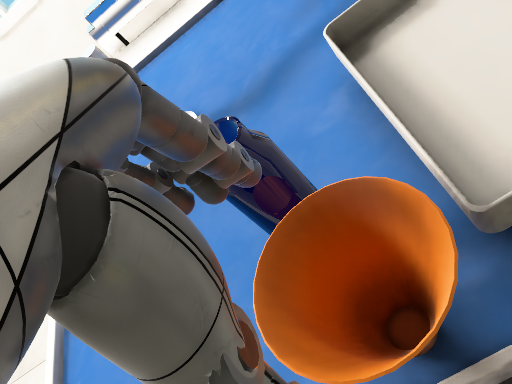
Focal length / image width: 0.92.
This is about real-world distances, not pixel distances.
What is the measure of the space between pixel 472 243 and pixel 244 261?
169 mm

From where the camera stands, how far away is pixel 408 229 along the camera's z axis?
238 mm

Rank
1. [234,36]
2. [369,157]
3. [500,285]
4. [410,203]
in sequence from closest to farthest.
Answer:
[410,203], [500,285], [369,157], [234,36]

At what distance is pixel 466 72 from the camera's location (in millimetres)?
317

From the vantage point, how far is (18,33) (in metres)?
2.978

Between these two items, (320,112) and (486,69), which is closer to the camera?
(486,69)

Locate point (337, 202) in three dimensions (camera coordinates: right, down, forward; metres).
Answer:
(0.043, 0.006, 0.250)

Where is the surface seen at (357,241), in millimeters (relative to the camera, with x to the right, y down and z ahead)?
(56, 27, 262)

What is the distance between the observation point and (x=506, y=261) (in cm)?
26.6

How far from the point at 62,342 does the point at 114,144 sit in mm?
413

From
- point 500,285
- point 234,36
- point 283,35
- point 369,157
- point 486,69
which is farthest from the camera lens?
point 234,36

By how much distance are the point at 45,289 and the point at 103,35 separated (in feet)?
2.536

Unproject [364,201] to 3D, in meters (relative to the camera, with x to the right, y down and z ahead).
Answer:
(0.056, 0.005, 0.244)

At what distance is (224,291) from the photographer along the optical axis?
0.104 m

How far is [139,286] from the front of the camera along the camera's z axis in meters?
0.086

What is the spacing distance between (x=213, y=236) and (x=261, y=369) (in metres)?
0.298

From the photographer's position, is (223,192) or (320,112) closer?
(223,192)

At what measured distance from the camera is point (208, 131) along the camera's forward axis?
0.174 meters

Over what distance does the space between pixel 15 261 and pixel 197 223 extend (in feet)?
1.210

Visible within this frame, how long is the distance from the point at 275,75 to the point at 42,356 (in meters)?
1.926

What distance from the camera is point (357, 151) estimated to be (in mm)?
369

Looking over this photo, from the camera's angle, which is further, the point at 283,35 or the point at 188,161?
the point at 283,35

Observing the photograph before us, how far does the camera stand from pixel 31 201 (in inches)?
2.85
